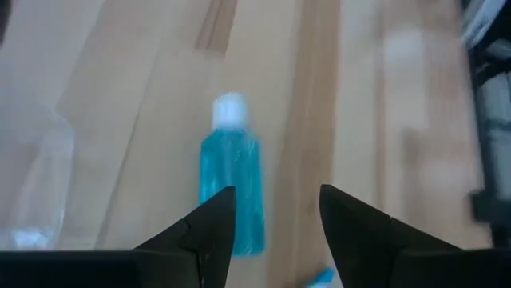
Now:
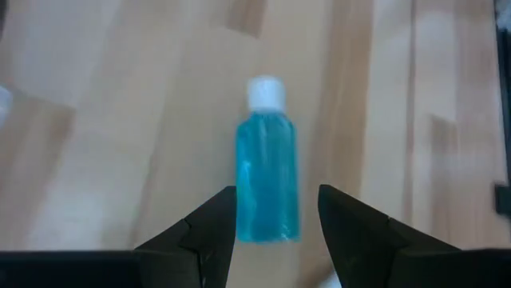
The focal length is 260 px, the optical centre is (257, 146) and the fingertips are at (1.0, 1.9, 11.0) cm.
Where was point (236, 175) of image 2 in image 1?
[200, 189]
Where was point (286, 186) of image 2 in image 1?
[249, 202]
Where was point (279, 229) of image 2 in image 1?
[243, 245]
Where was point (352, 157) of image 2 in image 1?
[320, 169]
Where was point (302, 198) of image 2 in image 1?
[267, 212]
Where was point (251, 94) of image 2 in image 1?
[215, 111]
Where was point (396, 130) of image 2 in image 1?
[366, 142]
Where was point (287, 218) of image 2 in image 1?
[249, 232]
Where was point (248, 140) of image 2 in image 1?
[210, 154]
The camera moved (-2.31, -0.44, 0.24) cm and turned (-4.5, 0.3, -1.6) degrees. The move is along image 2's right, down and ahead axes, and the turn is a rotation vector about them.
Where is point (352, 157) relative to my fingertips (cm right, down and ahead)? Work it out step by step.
Same point in image 1: (320, 169)
Lens distortion: small
Without the rotation = (320, 169) rotated by (4.5, -0.3, 1.6) degrees = (318, 150)
Disparity in x = 318 - 352 = -34 px
Pixels from centre = 318 - 257 = 61 px
Depth = (focal length * move right - pixels from centre * move ahead) / disparity = (260 * (-2.31) - 61 * 0.24) / (-34) = (-600.6 - 14.64) / (-34) = -615.24 / (-34) = 18.1 cm
Right of the camera = (x - centre x) * depth / focal length = (352 - 257) * 18.1 / 260 = 6.6 cm
Down from the camera = (y - centre y) * depth / focal length = (157 - 146) * 18.1 / 260 = 0.8 cm
Offset = (right, down, depth) - fingertips = (6.6, 0.8, 18.1) - (1.0, 1.9, 11.0) = (5.6, -1.1, 7.1) cm
Between the fingers? no
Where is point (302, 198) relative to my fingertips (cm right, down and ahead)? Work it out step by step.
Same point in image 1: (267, 212)
Lens distortion: small
Without the rotation = (267, 212) rotated by (4.5, -0.3, 1.6) degrees = (264, 191)
Disparity in x = 264 - 302 = -38 px
Pixels from centre = 264 - 257 = 7 px
Depth = (focal length * move right - pixels from centre * move ahead) / disparity = (260 * (-2.31) - 7 * 0.24) / (-38) = (-600.6 - 1.68) / (-38) = -602.28 / (-38) = 15.8 cm
Right of the camera = (x - centre x) * depth / focal length = (302 - 257) * 15.8 / 260 = 2.7 cm
Down from the camera = (y - centre y) * depth / focal length = (198 - 146) * 15.8 / 260 = 3.2 cm
Offset = (right, down, depth) - fingertips = (2.7, 3.2, 15.8) - (1.0, 1.9, 11.0) = (1.7, 1.3, 4.8) cm
Between the fingers? no
